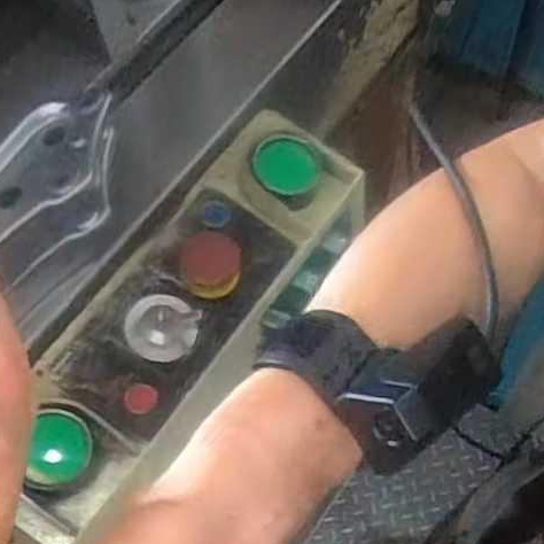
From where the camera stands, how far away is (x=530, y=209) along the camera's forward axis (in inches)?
13.33

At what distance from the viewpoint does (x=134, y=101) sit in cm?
90.8

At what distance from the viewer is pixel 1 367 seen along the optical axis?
23.4cm

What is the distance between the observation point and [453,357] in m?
0.270

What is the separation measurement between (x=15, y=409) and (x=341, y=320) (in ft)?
0.424

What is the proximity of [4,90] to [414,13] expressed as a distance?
578 millimetres

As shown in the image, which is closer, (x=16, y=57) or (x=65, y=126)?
(x=65, y=126)

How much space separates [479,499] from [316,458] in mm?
199

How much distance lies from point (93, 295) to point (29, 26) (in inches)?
11.42

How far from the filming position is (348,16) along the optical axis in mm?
975

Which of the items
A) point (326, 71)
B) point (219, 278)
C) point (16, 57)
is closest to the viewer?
point (219, 278)

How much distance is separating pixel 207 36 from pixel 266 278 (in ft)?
1.166

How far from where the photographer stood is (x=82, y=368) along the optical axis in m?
0.701

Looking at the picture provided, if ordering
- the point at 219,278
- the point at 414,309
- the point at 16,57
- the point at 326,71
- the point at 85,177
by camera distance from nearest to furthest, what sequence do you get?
1. the point at 414,309
2. the point at 85,177
3. the point at 219,278
4. the point at 16,57
5. the point at 326,71

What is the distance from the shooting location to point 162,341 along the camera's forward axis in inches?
27.83

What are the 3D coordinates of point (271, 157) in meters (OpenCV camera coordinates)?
(0.001, -0.114, 0.788)

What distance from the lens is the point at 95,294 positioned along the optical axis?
2.426 feet

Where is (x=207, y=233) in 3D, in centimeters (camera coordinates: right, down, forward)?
(-6.5, -3.6, 76.6)

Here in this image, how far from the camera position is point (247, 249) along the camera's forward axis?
76.7cm

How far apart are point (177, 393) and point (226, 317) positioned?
0.298ft

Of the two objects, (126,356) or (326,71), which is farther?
(326,71)

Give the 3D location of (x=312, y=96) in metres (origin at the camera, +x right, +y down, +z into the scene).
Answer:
(0.060, -0.242, 1.091)

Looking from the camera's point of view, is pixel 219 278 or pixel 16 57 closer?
pixel 219 278
